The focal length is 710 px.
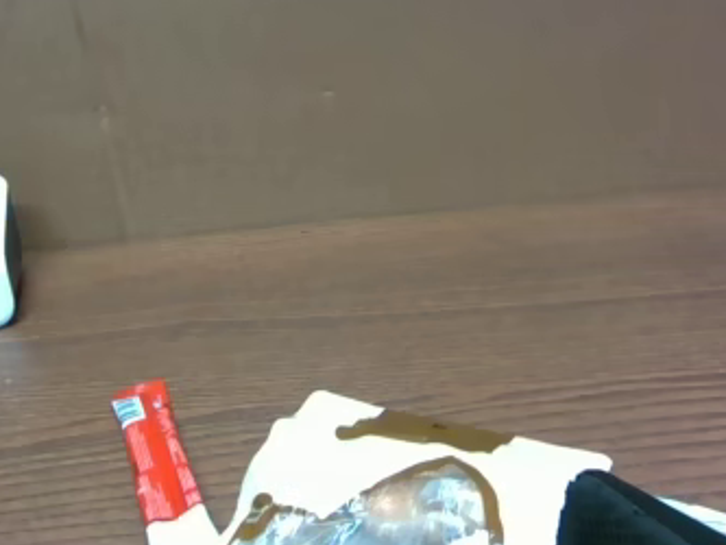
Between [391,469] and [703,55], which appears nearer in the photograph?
[391,469]

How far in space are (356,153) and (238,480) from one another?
0.335m

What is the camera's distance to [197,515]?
0.321 metres

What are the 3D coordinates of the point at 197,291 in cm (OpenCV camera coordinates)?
(-12.9, 1.5, 53.9)

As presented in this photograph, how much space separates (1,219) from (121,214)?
0.126 meters

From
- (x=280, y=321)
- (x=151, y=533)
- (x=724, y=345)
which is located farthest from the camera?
(x=280, y=321)

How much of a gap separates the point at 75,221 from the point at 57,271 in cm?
6.1

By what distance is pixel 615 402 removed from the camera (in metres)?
0.406

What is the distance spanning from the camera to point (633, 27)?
59.2 cm

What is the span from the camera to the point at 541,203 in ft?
2.116

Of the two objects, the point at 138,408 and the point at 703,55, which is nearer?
the point at 138,408

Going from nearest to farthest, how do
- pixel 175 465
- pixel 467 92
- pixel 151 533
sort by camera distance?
pixel 151 533 → pixel 175 465 → pixel 467 92

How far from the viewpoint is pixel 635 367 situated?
43.3 cm

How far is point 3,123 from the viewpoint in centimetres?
57.1

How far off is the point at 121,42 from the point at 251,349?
0.937 feet

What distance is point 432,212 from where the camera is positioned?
64.5 cm

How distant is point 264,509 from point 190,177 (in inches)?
14.40

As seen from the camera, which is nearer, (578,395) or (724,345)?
(578,395)

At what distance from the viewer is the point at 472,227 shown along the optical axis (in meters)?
0.613

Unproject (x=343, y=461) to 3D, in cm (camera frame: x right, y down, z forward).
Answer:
(-1.0, 8.6, 33.3)

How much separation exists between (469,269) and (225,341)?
0.190 metres

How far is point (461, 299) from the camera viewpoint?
0.508 meters

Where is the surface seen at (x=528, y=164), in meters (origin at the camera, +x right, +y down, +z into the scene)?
(0.137, -0.092, 0.635)
